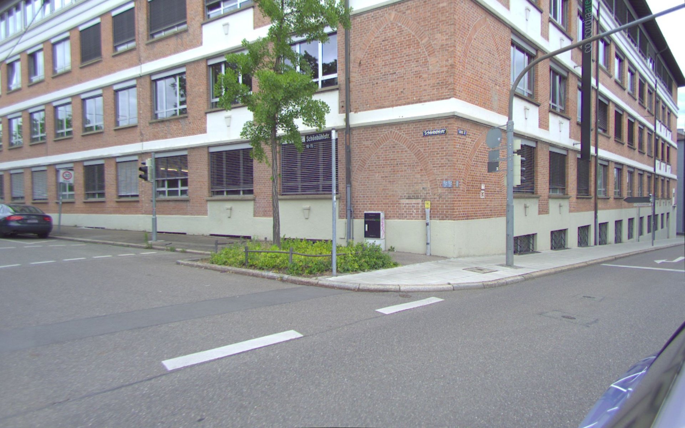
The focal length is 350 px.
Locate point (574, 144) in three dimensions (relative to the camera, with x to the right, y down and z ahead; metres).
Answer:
(11.47, -3.05, 17.19)

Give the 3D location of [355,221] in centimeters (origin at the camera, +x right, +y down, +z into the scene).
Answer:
(59, 37, 1210)

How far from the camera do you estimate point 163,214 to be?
16989 millimetres

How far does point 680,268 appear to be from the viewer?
35.6 ft

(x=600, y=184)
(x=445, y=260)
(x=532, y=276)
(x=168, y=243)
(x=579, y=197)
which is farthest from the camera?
(x=600, y=184)

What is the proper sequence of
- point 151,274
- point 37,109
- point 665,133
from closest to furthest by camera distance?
point 151,274, point 37,109, point 665,133

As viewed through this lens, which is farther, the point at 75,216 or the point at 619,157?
the point at 619,157

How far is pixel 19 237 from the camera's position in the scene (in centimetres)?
1548

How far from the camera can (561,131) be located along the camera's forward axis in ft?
53.1

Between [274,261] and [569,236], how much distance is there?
15751 mm

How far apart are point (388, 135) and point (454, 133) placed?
2.05 metres

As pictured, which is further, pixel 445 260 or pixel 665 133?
pixel 665 133

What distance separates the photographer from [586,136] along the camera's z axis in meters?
17.2

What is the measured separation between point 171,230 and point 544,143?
17017 mm

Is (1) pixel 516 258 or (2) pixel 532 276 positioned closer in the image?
(2) pixel 532 276

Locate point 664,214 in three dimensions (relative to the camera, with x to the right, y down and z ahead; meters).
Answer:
(32.36, 0.43, 35.16)

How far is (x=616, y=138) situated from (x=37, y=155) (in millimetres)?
37455

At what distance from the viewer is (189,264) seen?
8.64 meters

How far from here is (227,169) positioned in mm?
17258

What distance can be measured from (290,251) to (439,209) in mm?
5173

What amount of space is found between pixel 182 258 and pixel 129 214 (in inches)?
407

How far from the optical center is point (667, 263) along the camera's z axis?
1249 centimetres

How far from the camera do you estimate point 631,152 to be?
84.1ft
